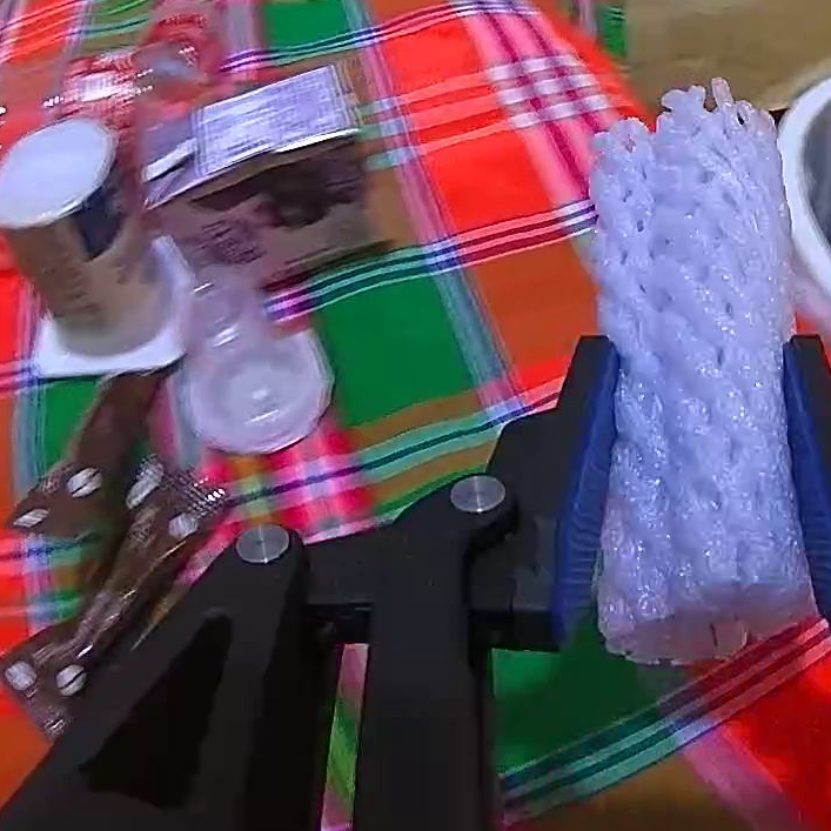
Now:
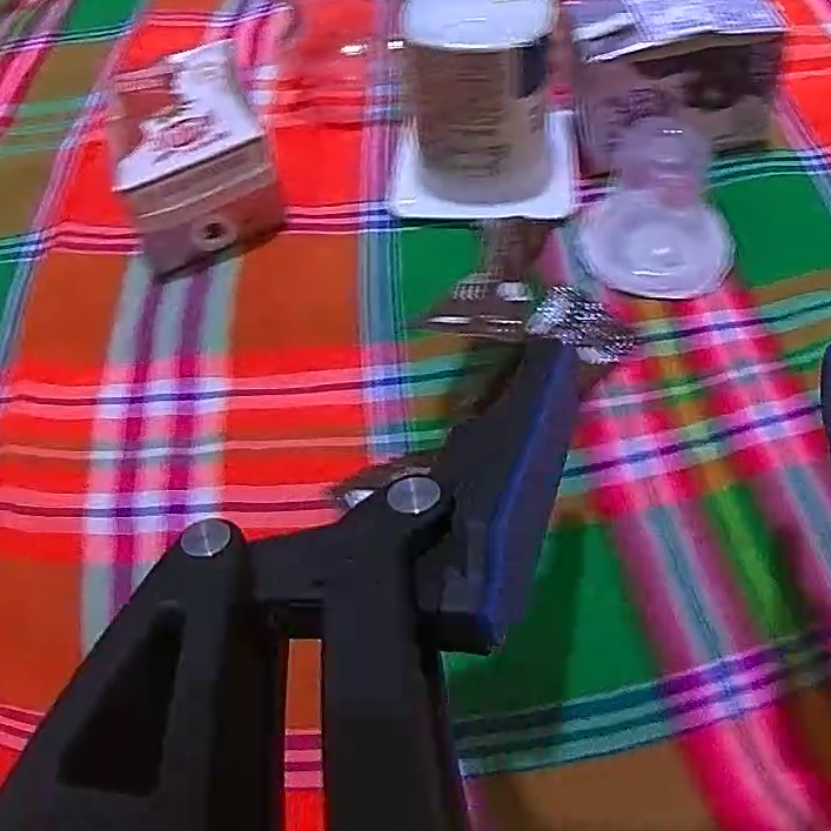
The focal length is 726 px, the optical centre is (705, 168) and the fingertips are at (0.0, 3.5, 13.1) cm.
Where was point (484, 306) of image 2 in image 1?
[60, 500]
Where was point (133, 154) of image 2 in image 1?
out of view
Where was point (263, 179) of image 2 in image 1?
out of view
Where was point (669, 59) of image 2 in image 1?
[226, 190]
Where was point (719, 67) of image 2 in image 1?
[284, 187]
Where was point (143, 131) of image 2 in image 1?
out of view
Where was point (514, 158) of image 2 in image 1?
[110, 313]
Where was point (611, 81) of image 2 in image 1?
[180, 221]
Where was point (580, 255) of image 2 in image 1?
[184, 408]
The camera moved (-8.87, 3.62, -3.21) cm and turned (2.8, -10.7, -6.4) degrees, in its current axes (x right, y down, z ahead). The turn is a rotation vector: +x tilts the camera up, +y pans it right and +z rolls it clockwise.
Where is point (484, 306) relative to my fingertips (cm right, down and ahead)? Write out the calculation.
Match in image 1: (60, 500)
Lens distortion: too large to triangulate
Estimated depth ≈ 16.2 cm
Right of the camera ≈ -5.2 cm
Down from the camera ≈ 3.2 cm
From the fingertips = (right, down, depth) - fingertips = (-5.2, 3.2, 16.2) - (0.0, 3.5, 13.1) = (-5.2, -0.3, 3.1) cm
Is that point where the fingertips would close? no
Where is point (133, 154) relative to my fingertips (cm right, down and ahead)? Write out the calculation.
Match in image 1: out of view, so can't triangulate
Estimated depth ≈ 16.4 cm
Right of the camera ≈ -16.8 cm
Down from the camera ≈ -0.4 cm
From the fingertips = (right, down, depth) - fingertips = (-16.8, -0.4, 16.4) - (0.0, 3.5, 13.1) = (-16.8, -3.9, 3.3) cm
Is that point where the fingertips would close? no
